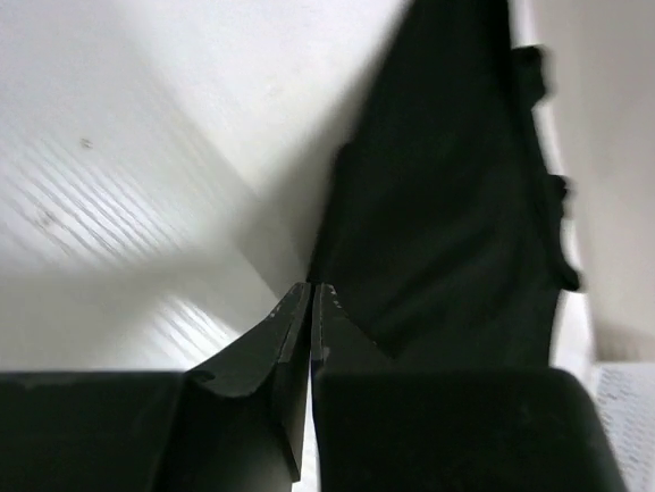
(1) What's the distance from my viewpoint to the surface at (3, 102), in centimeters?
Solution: 11.6
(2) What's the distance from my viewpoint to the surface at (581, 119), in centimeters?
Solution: 45.0
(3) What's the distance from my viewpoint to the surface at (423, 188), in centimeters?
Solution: 27.1
